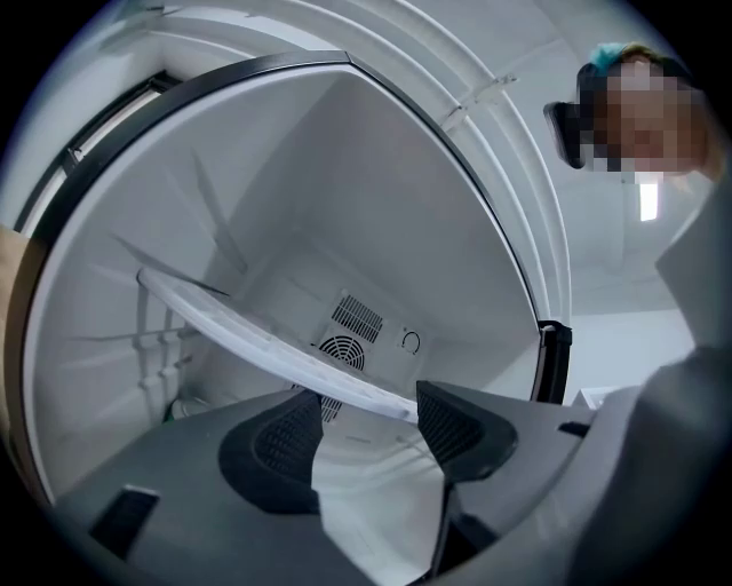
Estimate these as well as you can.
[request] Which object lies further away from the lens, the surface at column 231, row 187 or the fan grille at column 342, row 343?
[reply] That's the fan grille at column 342, row 343.
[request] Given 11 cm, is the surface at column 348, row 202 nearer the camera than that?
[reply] No
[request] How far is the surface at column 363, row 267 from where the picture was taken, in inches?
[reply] It's roughly 9.8 in from the lens.
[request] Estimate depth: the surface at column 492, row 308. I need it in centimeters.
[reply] 18.6 cm.
